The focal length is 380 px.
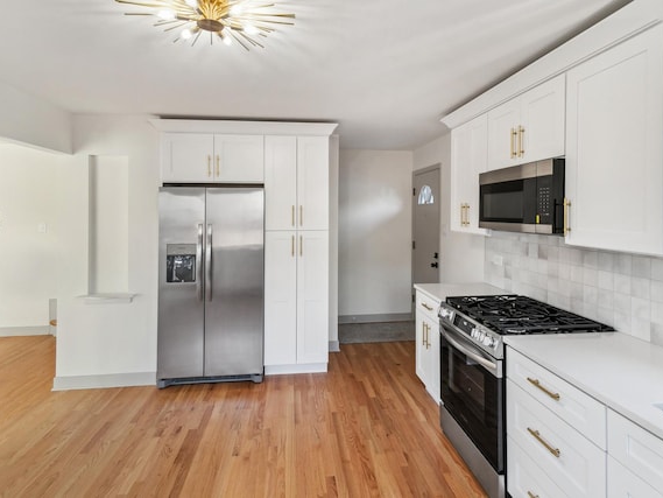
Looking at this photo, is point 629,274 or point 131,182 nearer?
point 629,274

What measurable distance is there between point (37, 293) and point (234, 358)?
3.16 meters

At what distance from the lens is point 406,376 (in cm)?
367

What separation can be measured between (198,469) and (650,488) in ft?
7.21

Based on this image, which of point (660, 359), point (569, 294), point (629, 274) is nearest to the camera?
point (660, 359)

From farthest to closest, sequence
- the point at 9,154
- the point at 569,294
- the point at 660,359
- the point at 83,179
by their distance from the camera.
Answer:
1. the point at 9,154
2. the point at 83,179
3. the point at 569,294
4. the point at 660,359

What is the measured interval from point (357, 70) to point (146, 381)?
10.5 feet

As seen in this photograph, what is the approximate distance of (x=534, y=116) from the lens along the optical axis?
7.18ft

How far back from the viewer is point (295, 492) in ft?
6.87

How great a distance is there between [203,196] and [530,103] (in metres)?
2.62

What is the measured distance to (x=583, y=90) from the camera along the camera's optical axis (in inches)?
71.6

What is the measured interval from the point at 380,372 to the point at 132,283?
8.23ft

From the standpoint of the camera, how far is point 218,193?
3.39 metres

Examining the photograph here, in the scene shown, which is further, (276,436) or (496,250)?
(496,250)

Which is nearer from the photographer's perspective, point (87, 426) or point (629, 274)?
point (629, 274)

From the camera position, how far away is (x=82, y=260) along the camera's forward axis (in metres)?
3.46

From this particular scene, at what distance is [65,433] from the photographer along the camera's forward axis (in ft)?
8.84

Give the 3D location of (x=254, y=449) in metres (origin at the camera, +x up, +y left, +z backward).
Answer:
(-1.32, 0.51, -2.50)

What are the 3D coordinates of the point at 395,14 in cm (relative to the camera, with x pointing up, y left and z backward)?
(108, -30, -175)

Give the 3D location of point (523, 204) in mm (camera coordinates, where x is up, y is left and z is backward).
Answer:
(258, -1122, -2200)

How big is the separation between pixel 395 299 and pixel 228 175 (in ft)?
10.0

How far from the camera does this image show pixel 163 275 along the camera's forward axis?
3373 millimetres

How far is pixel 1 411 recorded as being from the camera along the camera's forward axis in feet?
9.79
